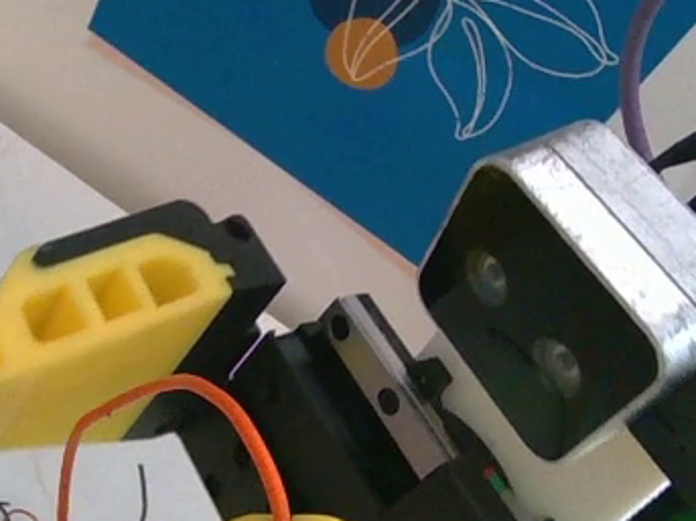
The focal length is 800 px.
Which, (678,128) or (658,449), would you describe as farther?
(678,128)

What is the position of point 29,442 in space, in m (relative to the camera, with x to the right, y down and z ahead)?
(-0.065, 0.037, 0.158)

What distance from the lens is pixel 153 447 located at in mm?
599

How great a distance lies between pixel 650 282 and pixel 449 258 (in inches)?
1.42

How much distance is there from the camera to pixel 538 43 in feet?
2.055

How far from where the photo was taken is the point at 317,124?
70.5 cm

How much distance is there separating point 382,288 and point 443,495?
2.009ft

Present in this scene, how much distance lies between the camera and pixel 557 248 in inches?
4.67

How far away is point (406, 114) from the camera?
679mm

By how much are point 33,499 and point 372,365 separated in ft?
1.410

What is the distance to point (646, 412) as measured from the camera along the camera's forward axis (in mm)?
126

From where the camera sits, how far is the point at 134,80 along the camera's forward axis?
28.89 inches

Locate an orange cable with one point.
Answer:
[244,436]

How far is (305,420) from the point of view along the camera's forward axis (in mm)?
177

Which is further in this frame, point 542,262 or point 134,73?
point 134,73

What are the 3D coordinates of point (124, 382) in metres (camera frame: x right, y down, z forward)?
(-0.046, 0.025, 0.162)

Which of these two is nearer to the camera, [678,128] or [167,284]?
[167,284]

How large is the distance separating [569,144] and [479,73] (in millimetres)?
545
